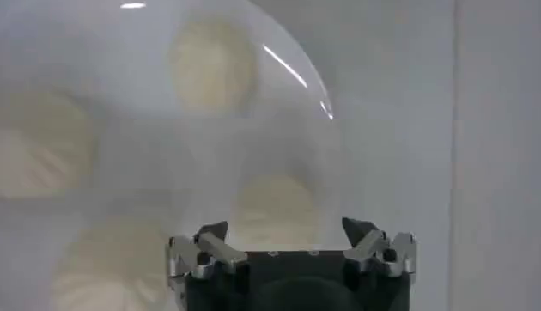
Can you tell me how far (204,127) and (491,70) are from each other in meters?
0.44

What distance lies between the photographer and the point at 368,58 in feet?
1.14

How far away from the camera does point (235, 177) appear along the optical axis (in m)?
0.27

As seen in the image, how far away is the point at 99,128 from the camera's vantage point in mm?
230

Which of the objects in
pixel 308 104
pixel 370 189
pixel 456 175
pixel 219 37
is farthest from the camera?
pixel 456 175

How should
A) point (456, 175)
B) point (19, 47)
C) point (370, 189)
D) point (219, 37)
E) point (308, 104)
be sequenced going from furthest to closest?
point (456, 175) > point (370, 189) > point (308, 104) > point (219, 37) > point (19, 47)

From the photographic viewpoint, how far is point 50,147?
21.4 centimetres

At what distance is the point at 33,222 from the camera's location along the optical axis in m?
0.21

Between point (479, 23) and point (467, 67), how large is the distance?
7.5 cm

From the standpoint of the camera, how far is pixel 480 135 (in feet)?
1.32

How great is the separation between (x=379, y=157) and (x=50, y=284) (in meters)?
0.34

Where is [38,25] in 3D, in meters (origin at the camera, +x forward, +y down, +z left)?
(0.206, -0.095, 0.170)

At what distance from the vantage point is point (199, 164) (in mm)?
257

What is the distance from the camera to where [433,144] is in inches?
14.98

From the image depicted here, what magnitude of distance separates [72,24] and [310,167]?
0.778ft

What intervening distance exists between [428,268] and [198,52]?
1.250ft

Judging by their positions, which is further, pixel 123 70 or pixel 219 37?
pixel 219 37

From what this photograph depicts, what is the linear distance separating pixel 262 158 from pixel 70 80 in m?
0.17

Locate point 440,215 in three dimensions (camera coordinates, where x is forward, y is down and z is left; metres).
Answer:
(0.377, 0.082, -0.233)

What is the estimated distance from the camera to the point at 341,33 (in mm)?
335

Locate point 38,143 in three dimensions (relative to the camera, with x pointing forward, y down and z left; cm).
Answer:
(21.1, -0.9, 17.5)

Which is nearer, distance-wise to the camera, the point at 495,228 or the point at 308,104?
the point at 308,104

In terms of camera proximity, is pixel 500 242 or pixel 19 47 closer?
pixel 19 47
